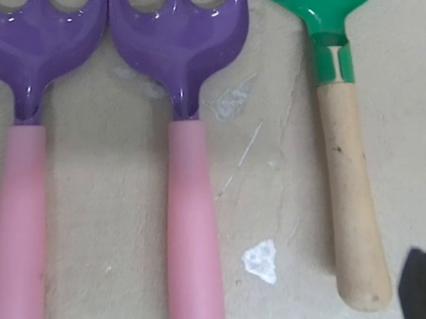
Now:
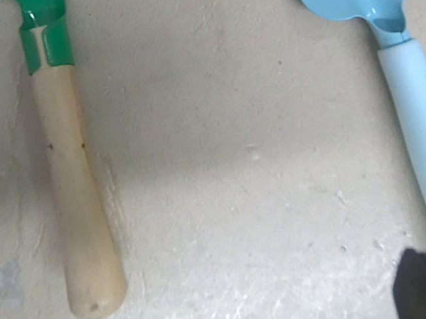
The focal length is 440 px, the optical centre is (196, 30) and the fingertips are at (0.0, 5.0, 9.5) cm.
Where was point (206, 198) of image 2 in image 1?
out of view
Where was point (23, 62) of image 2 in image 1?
[300, 73]
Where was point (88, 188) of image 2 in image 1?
[367, 194]
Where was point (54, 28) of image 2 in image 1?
[344, 50]
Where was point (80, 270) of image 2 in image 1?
[362, 263]
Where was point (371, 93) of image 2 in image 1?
out of view
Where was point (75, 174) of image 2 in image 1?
[359, 178]
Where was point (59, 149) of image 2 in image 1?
[347, 153]
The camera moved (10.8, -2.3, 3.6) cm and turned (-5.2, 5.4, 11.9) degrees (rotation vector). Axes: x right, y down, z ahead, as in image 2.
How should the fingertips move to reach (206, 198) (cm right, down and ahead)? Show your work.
Match in image 1: out of view, so can't triangulate
Estimated depth ≈ 19.0 cm
Right of the camera ≈ 0.4 cm
Down from the camera ≈ 6.8 cm
Offset = (right, down, depth) - fingertips = (0.4, 6.8, 19.0) - (0.0, 5.0, 9.5) = (0.4, 1.8, 9.5) cm
Between the fingers? no
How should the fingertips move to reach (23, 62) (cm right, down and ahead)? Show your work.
Match in image 1: (300, 73)
Lens distortion: small
Corrected for the turn = (300, 73) rotated by (5.2, -5.4, -11.9) degrees = (259, 15)
Disparity in x = 259 - 23 = 236 px
Pixels from centre = 259 - 196 = 63 px
Depth = (focal length * move right - pixels from centre * move ahead) / disparity = (440 * 10.8 - 63 * 3.6) / 236 = (4752 - 226.8) / 236 = 4525.2 / 236 = 19.2 cm
Right of the camera = (x - centre x) * depth / focal length = (23 - 196) * 19.2 / 440 = -7.5 cm
Down from the camera = (y - centre y) * depth / focal length = (62 - 30) * 19.2 / 440 = 1.4 cm
Offset = (right, down, depth) - fingertips = (-7.5, 1.4, 19.2) - (0.0, 5.0, 9.5) = (-7.5, -3.6, 9.7) cm
Between the fingers? no
